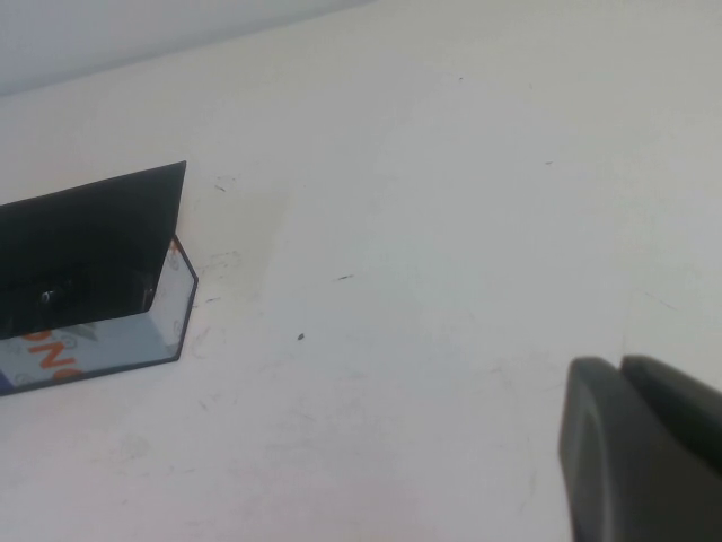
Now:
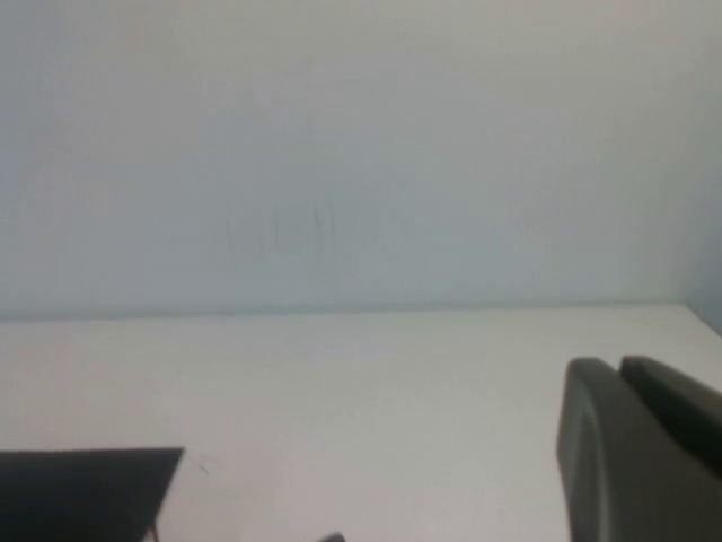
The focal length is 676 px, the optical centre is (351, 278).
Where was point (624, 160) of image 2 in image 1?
out of view
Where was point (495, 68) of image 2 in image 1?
out of view
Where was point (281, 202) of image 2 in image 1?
out of view
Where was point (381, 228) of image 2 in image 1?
out of view
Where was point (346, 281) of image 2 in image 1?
out of view
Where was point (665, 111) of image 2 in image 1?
out of view
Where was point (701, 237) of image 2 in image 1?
out of view
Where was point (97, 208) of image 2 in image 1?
out of view
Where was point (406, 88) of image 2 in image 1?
out of view
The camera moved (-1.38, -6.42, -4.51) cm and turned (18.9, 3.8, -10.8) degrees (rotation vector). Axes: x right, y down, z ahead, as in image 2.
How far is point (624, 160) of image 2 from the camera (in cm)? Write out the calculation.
Match in image 1: out of view, so can't triangulate
Depth by eye ~ 62.0 cm
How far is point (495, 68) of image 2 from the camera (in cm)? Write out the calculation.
Match in image 1: out of view, so can't triangulate
Depth by eye ~ 58.2 cm
